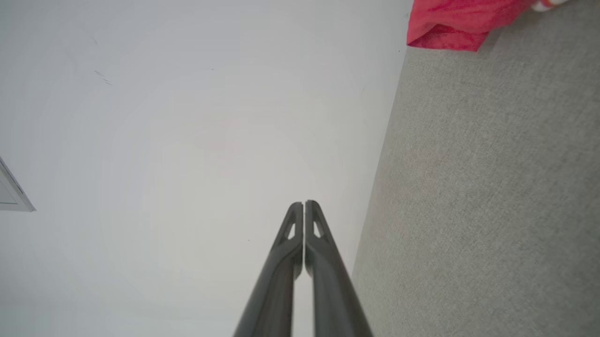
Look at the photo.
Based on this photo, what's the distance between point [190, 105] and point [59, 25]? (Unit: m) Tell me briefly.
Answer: ~0.282 metres
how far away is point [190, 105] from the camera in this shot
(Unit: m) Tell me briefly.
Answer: Estimated at 0.514 metres.
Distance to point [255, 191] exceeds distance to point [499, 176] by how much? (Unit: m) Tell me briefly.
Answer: It's 0.447 metres farther away.
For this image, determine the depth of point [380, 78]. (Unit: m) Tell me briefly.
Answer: The depth is 0.514 metres.
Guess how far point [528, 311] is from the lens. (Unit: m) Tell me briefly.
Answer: Looks like 0.137 metres.
